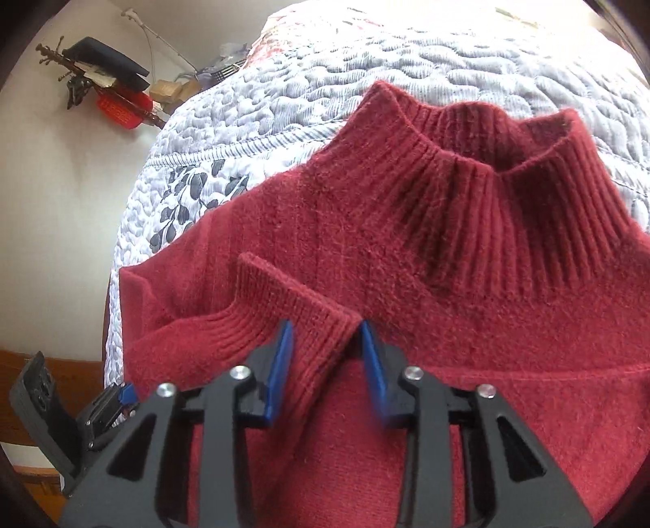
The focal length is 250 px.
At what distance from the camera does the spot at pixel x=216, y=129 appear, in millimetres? Around 234 millimetres.
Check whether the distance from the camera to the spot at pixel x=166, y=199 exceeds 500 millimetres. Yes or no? No.
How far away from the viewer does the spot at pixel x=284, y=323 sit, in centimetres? Around 11.2 centimetres.
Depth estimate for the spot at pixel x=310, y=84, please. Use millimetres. Around 161 millimetres.
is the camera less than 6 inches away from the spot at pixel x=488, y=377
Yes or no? Yes.
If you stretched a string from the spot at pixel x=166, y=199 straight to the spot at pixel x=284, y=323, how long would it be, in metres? Around 0.246 metres.
